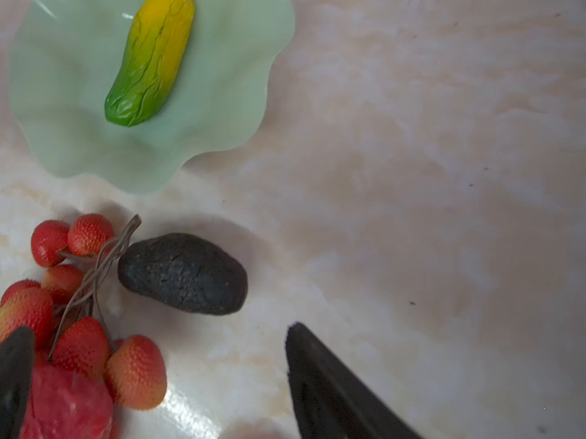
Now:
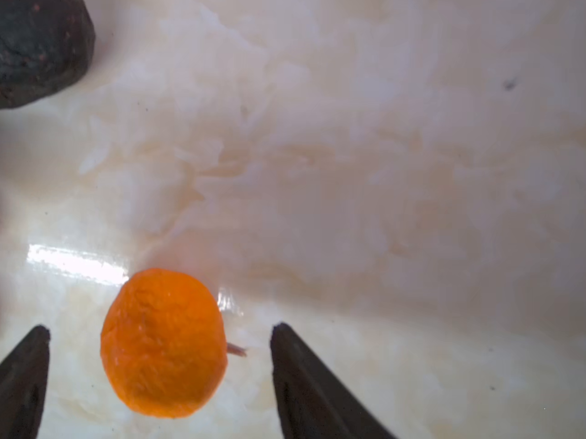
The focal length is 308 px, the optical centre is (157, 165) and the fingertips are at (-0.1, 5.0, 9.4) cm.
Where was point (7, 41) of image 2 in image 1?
[206, 295]
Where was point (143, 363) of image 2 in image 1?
out of view
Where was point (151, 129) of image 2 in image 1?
[262, 348]
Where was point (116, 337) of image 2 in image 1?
out of view
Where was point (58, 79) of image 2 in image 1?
[221, 314]
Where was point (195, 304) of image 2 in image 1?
out of view
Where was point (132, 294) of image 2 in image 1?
out of view
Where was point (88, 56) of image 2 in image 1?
[241, 304]
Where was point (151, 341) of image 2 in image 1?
out of view
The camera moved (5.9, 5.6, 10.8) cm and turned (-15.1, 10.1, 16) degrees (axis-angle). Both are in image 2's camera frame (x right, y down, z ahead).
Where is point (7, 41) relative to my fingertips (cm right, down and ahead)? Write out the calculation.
Match in image 1: (206, 295)
Lens distortion: small
With the camera's turn undone = (206, 295) rotated by (15.1, -10.1, -16) degrees = (171, 197)
Disparity in x = 171 - 7 = 164 px
Pixels from centre = 171 - 157 = 14 px
Depth = (focal length * move right - pixels from centre * move ahead) / disparity = (308 * 5.9 - 14 * 10.8) / 164 = (1817.2 - 151.2) / 164 = 1666 / 164 = 10.2 cm
Right of the camera ~ -5.0 cm
Down from the camera ~ -3.9 cm
Offset = (right, down, depth) - fingertips = (-5.0, -3.9, 10.2) - (-0.1, 5.0, 9.4) = (-4.9, -8.9, 0.8) cm
Between the fingers? no
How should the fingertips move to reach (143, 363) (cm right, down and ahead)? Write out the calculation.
Match in image 1: out of view, so can't triangulate
Depth by eye ~ 10.5 cm
Right of the camera ~ -0.5 cm
Down from the camera ~ 6.3 cm
Offset = (right, down, depth) - fingertips = (-0.5, 6.3, 10.5) - (-0.1, 5.0, 9.4) = (-0.4, 1.3, 1.1) cm
Between the fingers? maybe
